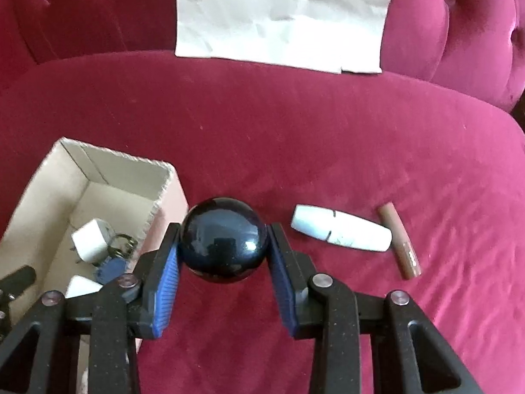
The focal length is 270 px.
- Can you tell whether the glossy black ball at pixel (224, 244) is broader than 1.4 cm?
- Yes
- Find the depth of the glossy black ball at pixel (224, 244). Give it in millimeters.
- 98 mm
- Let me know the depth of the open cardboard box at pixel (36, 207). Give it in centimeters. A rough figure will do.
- 18 cm
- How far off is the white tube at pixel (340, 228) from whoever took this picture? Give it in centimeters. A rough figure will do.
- 19 cm
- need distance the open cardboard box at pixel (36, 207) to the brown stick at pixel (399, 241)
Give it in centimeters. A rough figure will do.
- 32 cm
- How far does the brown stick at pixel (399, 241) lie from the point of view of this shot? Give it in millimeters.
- 188 mm
